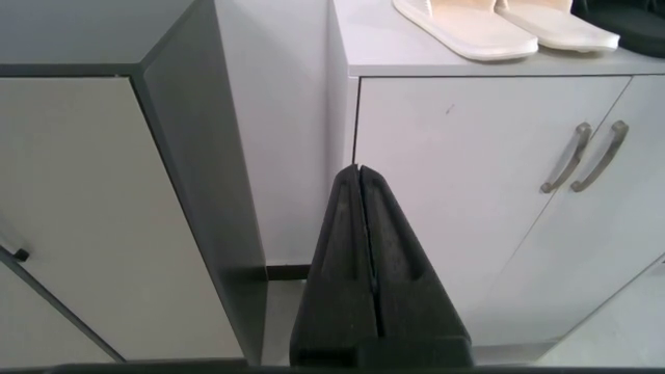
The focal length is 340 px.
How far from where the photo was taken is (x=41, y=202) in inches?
14.79

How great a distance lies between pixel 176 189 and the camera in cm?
38.1

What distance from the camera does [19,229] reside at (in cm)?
40.4
